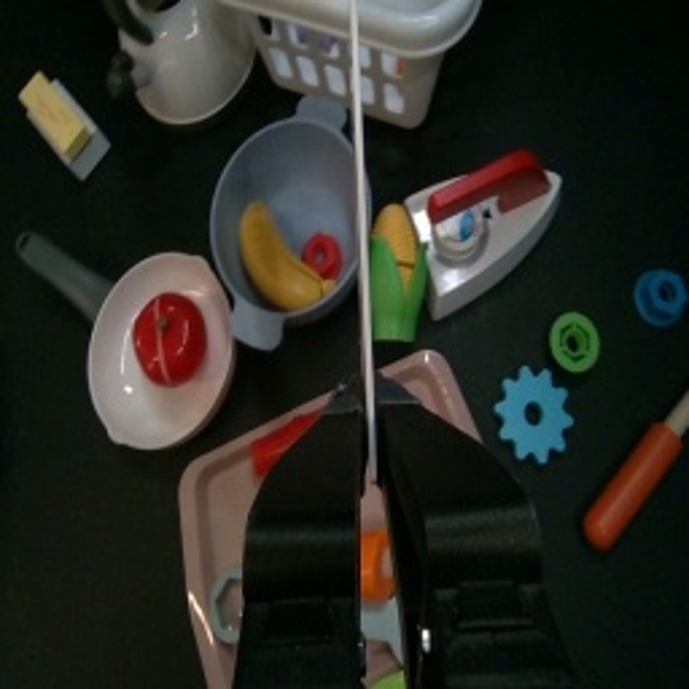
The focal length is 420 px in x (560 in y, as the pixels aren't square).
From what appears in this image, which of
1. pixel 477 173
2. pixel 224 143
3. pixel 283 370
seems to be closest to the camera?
pixel 477 173

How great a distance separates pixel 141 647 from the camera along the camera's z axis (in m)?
0.311

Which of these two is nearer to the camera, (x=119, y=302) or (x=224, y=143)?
(x=119, y=302)

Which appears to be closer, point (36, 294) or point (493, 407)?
point (493, 407)

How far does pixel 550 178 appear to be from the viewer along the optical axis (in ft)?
1.087

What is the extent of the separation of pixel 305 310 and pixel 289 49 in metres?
0.176

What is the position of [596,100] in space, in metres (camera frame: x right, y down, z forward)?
(0.224, -0.163, 0.372)

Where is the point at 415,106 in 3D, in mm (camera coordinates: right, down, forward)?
(61, -151, 355)

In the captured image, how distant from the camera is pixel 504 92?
1.265ft

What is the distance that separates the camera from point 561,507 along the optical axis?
300 millimetres

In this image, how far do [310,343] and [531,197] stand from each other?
0.194 metres

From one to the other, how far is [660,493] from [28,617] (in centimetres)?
47.6

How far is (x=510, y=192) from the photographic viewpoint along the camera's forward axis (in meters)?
0.307

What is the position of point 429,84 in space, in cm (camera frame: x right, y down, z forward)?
(6.9, -15.8, 33.9)

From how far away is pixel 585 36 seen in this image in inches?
15.35

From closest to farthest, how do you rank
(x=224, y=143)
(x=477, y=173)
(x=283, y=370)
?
(x=477, y=173), (x=283, y=370), (x=224, y=143)

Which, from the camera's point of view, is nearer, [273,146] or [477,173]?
[477,173]

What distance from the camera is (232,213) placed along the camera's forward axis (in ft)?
1.142

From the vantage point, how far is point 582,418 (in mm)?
312

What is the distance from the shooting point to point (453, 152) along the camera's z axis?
37.7cm

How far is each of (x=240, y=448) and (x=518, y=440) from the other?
8.24 inches

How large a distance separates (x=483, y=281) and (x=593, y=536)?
156mm

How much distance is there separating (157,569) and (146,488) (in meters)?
0.048
